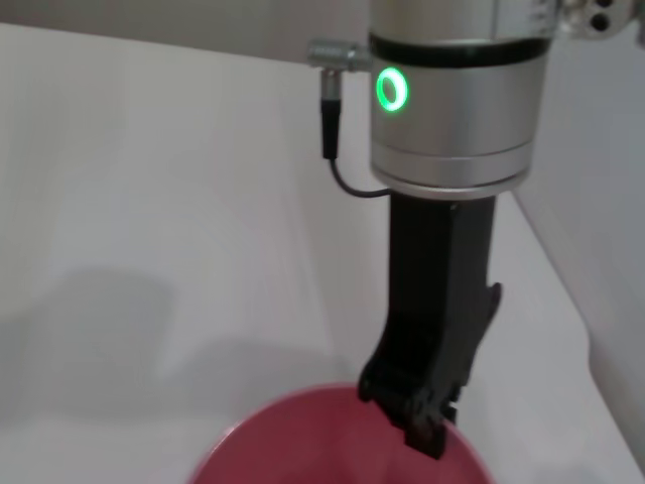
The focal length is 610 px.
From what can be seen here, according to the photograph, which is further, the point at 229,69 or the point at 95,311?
the point at 229,69

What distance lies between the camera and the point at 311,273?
47.5 centimetres

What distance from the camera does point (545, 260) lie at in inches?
23.49

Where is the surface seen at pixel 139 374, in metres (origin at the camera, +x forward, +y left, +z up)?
(0.383, 0.118, -0.082)

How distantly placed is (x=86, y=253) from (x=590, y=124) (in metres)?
0.435

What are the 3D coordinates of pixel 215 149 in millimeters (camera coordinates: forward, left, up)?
(563, 105, 86)

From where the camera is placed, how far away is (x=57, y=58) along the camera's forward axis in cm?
57.9

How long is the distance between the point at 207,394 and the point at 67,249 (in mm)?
151

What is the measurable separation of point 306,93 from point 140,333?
1.172 ft

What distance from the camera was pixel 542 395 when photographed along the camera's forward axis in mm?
482

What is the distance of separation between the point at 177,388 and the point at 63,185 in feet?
0.654

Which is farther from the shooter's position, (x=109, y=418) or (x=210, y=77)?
(x=210, y=77)

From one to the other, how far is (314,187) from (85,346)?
10.04 inches

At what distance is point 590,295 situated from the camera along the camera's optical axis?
560mm

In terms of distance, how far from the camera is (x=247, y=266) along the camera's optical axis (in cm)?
46.3

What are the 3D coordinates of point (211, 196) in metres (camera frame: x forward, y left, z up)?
(0.512, 0.099, 0.040)

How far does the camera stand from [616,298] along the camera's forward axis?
1.752 feet

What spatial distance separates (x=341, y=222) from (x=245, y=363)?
18.4 cm

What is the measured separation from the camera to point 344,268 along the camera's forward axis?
0.506 m

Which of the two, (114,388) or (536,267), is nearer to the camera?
(114,388)

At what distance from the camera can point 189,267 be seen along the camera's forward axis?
447 mm
